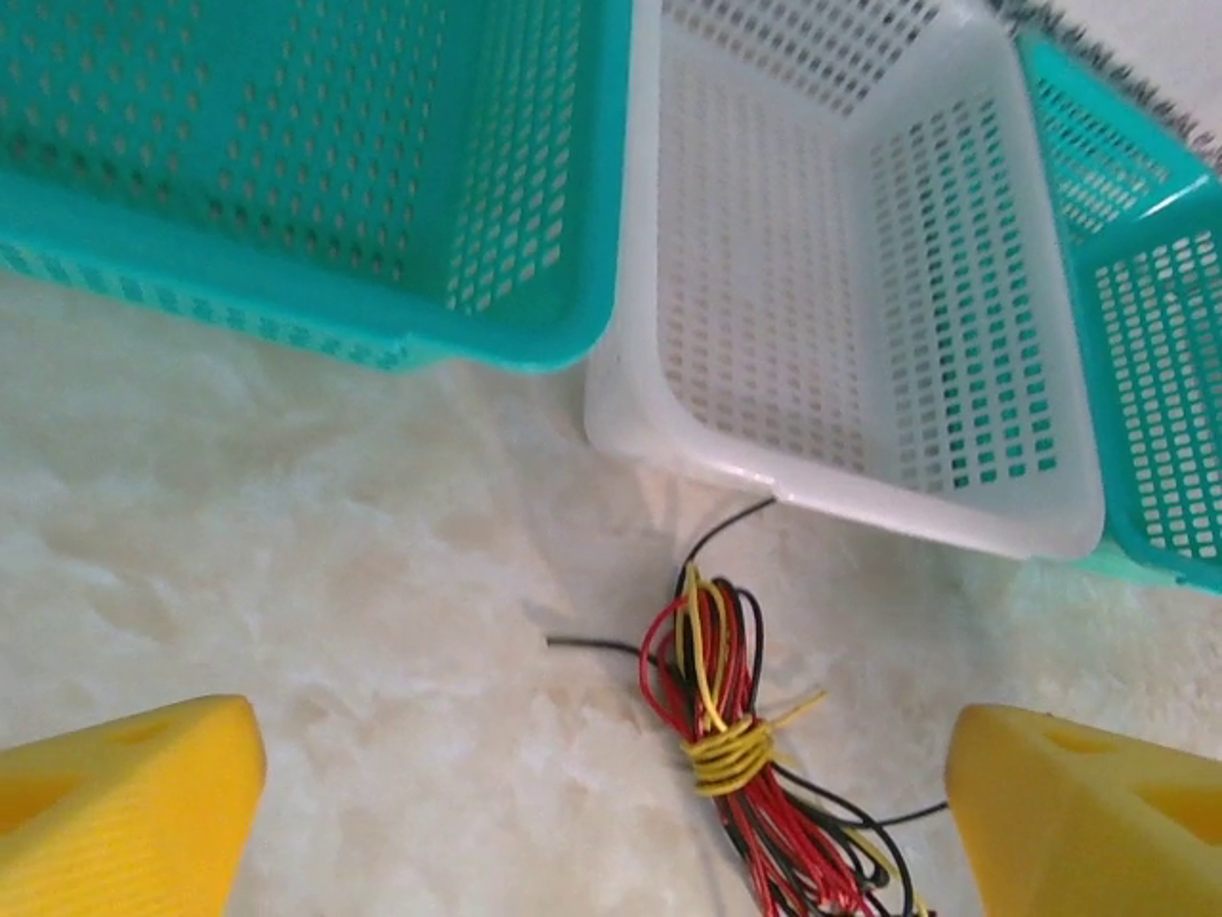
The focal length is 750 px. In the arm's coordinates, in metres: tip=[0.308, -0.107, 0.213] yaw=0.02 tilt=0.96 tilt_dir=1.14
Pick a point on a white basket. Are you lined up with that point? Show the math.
White basket: at (842, 335)
Going straight down, the gripper lands at: (296, 748)
Gap right in the picture: about 0.274 m
Gap up in the picture: about 0.233 m
Picture right, in the arm's axes = (cos(yaw), sin(yaw)) = (cos(0.02), sin(0.02)) = (1.000, 0.020)
Picture up, in the arm's axes = (-sin(yaw), cos(yaw)) = (-0.020, 1.000)
Move = gap right * picture right + gap up * picture up = 0.274 * (1.000, 0.020) + 0.233 * (-0.020, 1.000) = (0.269, 0.238) m
Goal = tip + move = (0.308, -0.107) + (0.269, 0.238) = (0.577, 0.131) m
Length of the move = sqrt(0.269^2 + 0.238^2) = 0.359 m
Lined up (within 0.02 m)? 0.359 >= 0.02, so no
